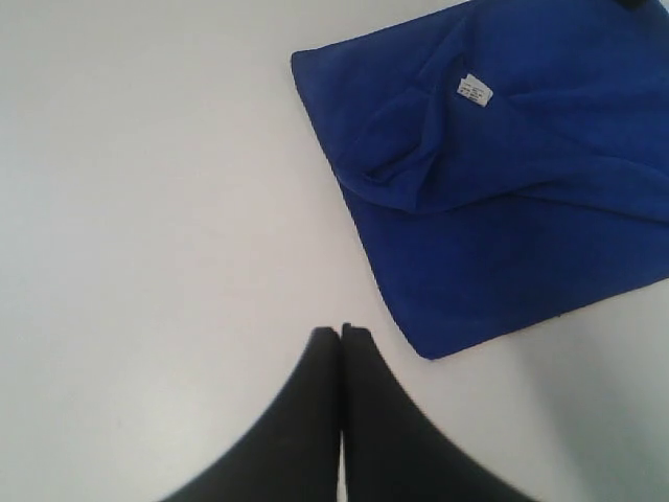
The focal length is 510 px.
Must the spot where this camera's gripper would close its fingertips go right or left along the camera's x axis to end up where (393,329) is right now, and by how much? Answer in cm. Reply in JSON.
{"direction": "right", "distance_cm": 4.2}

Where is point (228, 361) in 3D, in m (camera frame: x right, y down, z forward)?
(-0.074, 0.095, 0.366)

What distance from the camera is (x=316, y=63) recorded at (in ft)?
1.455

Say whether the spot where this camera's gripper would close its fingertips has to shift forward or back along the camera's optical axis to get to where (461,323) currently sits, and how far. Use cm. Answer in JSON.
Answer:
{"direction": "forward", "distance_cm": 23.5}

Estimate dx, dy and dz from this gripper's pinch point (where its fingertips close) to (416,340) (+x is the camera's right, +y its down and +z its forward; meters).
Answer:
(0.056, 0.045, 0.233)

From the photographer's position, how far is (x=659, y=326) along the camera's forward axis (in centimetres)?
35.2

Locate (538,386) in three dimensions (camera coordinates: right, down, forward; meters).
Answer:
(0.136, 0.105, 0.342)

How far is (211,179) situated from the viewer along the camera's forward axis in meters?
0.431

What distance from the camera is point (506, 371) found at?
34.8 centimetres

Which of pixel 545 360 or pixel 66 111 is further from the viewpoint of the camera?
pixel 66 111

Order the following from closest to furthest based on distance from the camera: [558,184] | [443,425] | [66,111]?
[443,425], [558,184], [66,111]

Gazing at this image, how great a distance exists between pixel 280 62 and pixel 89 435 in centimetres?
34.0

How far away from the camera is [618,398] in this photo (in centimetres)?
33.5

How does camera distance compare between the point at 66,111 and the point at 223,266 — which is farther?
the point at 66,111

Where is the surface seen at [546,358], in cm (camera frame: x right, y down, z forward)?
(14.4, 8.8, 35.0)

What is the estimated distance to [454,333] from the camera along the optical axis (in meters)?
0.353

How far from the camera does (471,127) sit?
415 mm

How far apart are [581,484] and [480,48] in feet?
1.113

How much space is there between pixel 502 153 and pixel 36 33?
1.509 ft

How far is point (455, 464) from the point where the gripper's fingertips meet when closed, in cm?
5.4

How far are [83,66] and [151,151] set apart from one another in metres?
0.126

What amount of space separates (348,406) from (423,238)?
0.979 feet

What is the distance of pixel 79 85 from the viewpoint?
19.02 inches

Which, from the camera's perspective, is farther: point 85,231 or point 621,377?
point 85,231

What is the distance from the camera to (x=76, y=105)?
474 mm

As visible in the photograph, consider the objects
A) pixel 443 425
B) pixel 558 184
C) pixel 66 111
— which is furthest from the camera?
pixel 66 111

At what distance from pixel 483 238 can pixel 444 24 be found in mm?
200
